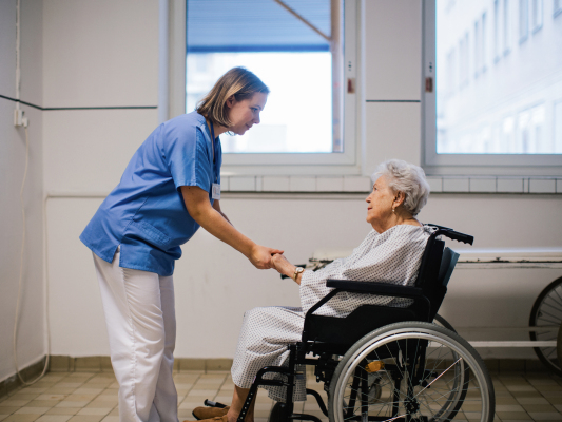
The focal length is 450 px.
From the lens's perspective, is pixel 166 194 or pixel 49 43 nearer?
pixel 166 194

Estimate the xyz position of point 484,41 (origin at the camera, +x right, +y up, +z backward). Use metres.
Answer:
(1.22, 1.02, -2.73)

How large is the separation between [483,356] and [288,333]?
153 cm

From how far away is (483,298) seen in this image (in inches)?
100

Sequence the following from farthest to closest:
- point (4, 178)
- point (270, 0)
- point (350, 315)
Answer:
point (270, 0)
point (4, 178)
point (350, 315)

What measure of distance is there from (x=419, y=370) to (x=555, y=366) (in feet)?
4.68

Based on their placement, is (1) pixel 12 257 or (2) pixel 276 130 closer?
(1) pixel 12 257

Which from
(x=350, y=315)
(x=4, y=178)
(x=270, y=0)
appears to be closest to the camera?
(x=350, y=315)

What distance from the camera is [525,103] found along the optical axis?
8.89 ft

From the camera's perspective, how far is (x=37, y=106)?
2.52m

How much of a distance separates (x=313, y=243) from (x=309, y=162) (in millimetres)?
502

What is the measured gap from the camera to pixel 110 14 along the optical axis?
257cm

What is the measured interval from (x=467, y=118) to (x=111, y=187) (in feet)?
6.95

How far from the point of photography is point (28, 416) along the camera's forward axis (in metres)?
2.02

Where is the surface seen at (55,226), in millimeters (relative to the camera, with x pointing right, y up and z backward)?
(-1273, -86, -2572)

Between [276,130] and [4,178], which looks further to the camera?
[276,130]

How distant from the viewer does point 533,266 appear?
1.92 metres

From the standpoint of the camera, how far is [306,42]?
276 centimetres

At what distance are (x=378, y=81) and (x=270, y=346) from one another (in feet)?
5.46

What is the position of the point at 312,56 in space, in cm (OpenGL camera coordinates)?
(19, 94, -277)

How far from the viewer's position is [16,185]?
2338 mm

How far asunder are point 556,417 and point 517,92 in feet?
5.87

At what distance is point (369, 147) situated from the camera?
254cm
